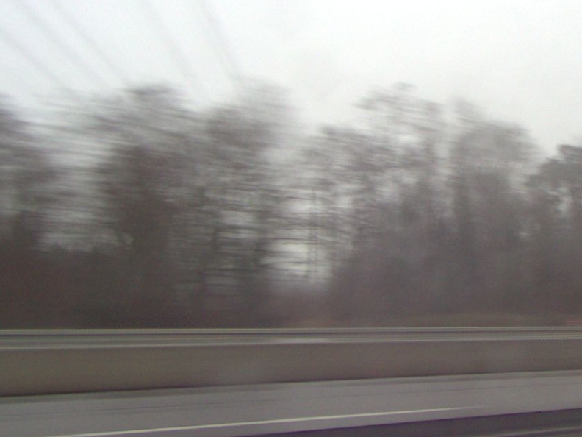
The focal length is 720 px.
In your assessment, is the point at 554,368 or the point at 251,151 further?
the point at 251,151

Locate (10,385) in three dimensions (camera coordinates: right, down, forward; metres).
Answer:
(-1.05, 0.61, 2.86)

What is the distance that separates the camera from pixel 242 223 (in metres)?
35.2

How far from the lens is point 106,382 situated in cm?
295

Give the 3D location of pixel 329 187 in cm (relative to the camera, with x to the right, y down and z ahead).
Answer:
(196, -146, 3593)

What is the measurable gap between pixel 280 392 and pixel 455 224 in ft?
169

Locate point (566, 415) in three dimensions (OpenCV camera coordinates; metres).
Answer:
(1.77, 1.20, 4.38)

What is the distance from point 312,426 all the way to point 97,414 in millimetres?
1420

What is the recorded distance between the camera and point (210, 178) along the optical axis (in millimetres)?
36377

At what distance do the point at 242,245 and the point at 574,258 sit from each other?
33.1 meters

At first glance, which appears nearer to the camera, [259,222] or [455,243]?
[259,222]

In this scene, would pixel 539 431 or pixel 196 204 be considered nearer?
pixel 539 431

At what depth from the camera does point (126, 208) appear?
30595 millimetres

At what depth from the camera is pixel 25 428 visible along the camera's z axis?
9.18ft

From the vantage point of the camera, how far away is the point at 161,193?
99.4 ft

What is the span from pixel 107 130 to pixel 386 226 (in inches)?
1674

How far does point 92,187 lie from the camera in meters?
29.1

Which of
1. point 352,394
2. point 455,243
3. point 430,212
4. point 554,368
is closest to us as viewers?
point 352,394

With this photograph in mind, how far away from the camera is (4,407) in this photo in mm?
2868

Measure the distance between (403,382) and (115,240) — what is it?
28327 mm

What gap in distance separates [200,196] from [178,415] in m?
33.6

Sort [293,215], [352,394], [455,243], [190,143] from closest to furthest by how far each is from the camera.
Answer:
[352,394]
[190,143]
[293,215]
[455,243]

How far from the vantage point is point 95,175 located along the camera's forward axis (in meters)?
27.5
